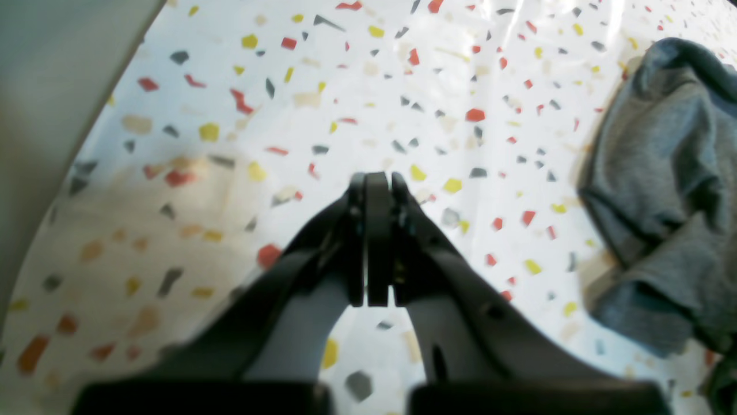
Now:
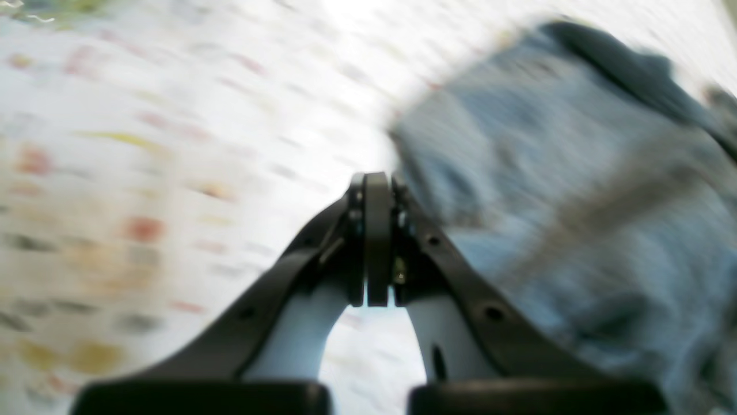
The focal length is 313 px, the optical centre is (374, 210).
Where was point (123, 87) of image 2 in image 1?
[473, 33]
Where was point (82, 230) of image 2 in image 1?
[451, 111]
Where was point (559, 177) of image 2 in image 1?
out of view
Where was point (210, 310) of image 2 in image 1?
[520, 183]
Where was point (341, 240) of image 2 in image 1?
on the gripper
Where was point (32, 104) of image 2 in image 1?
[426, 32]
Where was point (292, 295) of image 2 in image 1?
on the gripper
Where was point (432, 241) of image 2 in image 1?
on the gripper
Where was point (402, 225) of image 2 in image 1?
on the gripper
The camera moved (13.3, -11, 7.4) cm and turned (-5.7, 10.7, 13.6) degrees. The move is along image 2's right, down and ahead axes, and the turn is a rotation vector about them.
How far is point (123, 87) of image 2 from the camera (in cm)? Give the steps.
Match in image 1: (473, 33)
Lens distortion: small
With the camera's turn undone = (473, 33) rotated by (5.7, -10.7, -13.6) degrees = (367, -17)
Shift in x = 367 - 123 = 244 px
Pixels from centre = 367 - 374 = -7 px
Depth = (focal length · move right - pixels from centre · move ahead) / shift = (313 · 13.3 - (-7) · 7.4) / 244 = (4162.9 - (-51.8)) / 244 = 4214.7 / 244 = 17.3 cm
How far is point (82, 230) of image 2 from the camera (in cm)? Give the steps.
Match in image 1: (451, 111)
Lens distortion: small
With the camera's turn undone = (451, 111) rotated by (5.7, -10.7, -13.6) degrees = (364, 69)
Shift in x = 364 - 82 = 282 px
Pixels from centre = 364 - 374 = -10 px
Depth = (focal length · move right - pixels from centre · move ahead) / shift = (313 · 13.3 - (-10) · 7.4) / 282 = (4162.9 - (-74)) / 282 = 4236.9 / 282 = 15.0 cm
